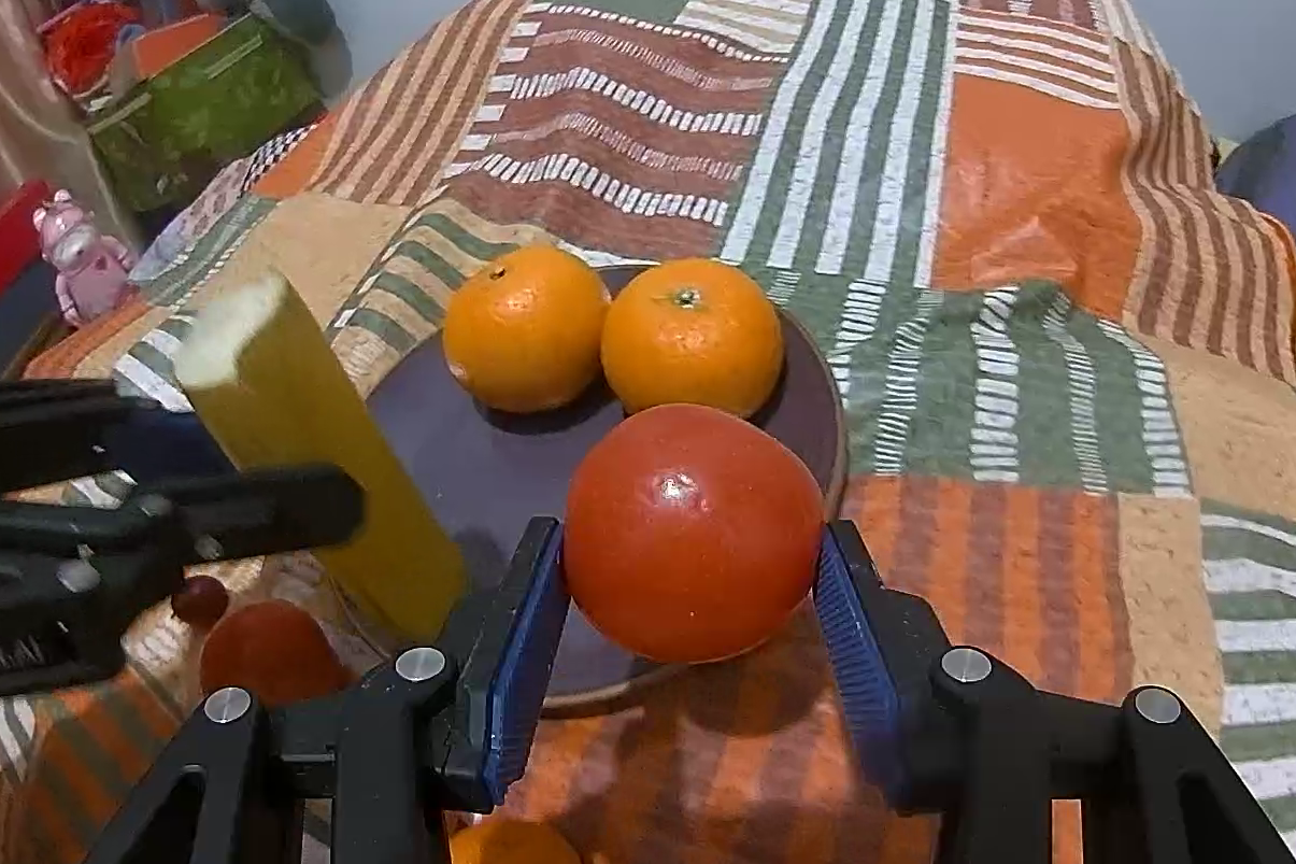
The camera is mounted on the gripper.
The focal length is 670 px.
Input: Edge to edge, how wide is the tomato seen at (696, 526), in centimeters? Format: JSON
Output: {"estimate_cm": 4.4}
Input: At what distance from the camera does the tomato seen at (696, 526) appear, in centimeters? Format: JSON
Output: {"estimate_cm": 10.1}
